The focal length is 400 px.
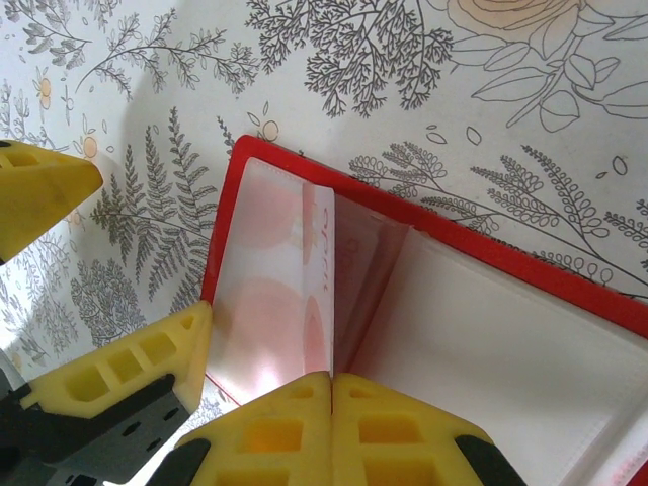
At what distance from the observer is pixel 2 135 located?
268mm

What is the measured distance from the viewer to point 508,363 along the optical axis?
109 millimetres

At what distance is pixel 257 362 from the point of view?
0.15 metres

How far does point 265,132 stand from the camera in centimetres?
14.6

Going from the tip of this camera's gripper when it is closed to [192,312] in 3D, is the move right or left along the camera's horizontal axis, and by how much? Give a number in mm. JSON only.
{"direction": "left", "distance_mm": 51}

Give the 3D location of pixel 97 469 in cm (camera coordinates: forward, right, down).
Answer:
(12.0, -7.0, 6.9)

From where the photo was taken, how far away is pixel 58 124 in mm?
227

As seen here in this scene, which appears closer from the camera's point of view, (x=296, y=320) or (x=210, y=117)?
(x=296, y=320)

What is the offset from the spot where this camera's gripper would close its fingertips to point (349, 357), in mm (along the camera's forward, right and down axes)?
(40, 6, 3)

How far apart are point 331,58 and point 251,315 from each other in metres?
0.10

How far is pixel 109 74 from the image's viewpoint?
0.19 m

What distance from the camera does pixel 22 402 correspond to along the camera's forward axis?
10.7cm

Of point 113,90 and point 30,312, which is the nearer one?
point 113,90

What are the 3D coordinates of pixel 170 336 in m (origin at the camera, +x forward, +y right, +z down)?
(0.137, -0.055, 0.033)

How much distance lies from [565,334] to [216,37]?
0.16m

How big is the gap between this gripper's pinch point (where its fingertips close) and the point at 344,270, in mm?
44

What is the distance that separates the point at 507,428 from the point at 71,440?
12.0 centimetres

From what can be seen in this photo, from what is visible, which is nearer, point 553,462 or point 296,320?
point 553,462

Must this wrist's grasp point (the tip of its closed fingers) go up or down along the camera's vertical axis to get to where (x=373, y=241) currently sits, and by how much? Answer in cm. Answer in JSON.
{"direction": "up", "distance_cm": 3.6}

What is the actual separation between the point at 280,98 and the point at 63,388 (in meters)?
0.12

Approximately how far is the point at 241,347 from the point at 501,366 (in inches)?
3.79

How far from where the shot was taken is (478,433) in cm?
6.4

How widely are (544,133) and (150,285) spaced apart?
17.8 centimetres

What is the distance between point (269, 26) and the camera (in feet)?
0.46

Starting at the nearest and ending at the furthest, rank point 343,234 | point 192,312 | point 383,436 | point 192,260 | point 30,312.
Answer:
1. point 383,436
2. point 343,234
3. point 192,312
4. point 192,260
5. point 30,312

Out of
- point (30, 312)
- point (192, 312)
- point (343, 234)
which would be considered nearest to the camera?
point (343, 234)

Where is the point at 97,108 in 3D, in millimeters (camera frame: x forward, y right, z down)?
(203, -119, -70)
